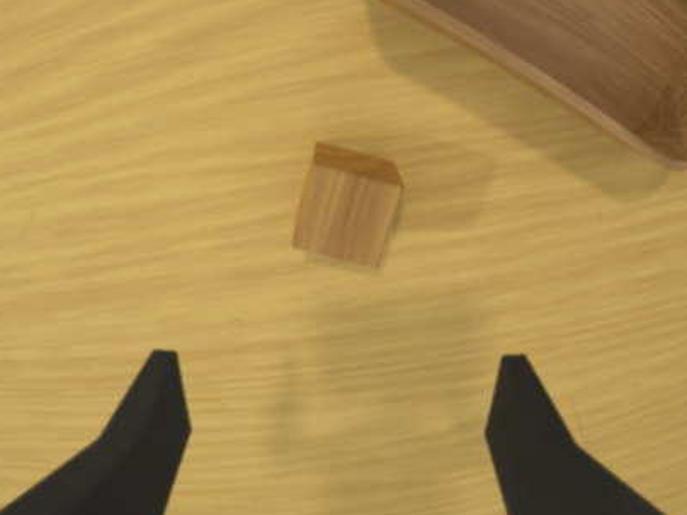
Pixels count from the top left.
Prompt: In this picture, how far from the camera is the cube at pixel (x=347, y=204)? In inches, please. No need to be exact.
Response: Around 7 in

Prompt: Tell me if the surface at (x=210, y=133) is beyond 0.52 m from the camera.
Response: No

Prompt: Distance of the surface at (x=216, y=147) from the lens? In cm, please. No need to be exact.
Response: Around 21 cm

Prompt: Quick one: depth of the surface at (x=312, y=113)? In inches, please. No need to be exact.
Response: Around 8 in

